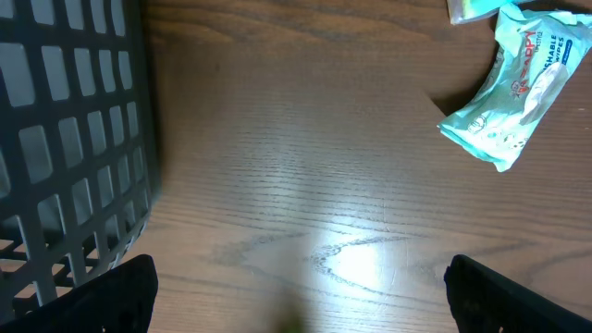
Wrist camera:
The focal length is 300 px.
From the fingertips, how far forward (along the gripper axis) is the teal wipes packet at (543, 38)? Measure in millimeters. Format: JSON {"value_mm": 144}
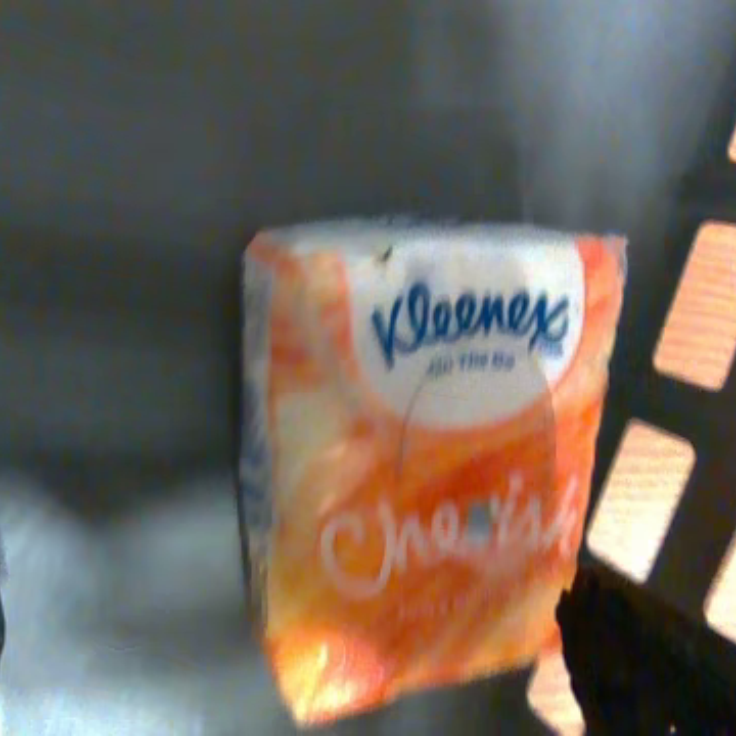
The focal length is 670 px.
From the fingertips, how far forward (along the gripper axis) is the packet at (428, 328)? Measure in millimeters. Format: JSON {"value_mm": 10}
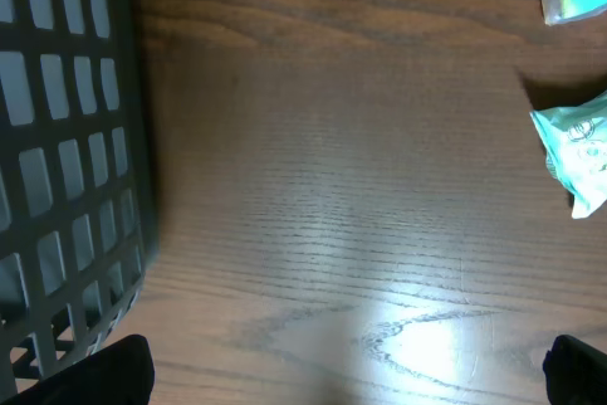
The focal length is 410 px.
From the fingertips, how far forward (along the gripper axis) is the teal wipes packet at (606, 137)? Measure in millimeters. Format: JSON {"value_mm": 141}
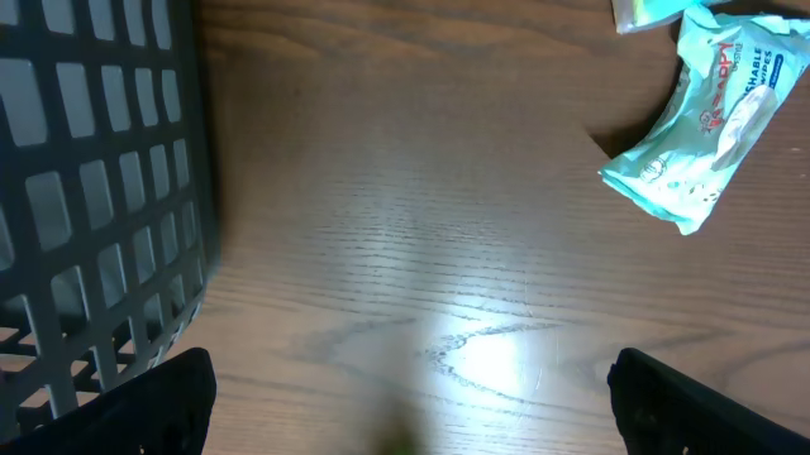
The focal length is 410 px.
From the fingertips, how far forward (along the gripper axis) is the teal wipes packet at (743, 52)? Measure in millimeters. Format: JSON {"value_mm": 144}
